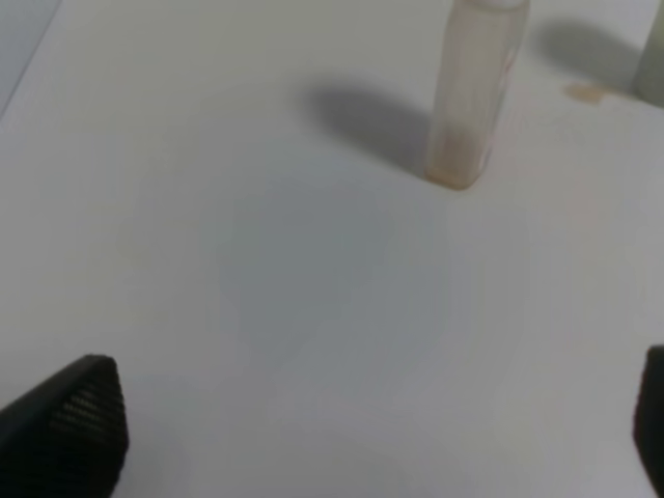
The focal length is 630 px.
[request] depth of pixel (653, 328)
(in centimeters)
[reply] 36.0 cm
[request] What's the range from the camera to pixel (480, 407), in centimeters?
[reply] 33.0 cm
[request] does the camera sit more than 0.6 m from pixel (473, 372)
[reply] no
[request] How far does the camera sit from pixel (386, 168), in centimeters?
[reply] 44.7 cm
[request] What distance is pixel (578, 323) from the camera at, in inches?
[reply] 14.3 in
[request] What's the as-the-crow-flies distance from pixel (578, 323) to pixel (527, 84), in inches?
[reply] 8.9 in
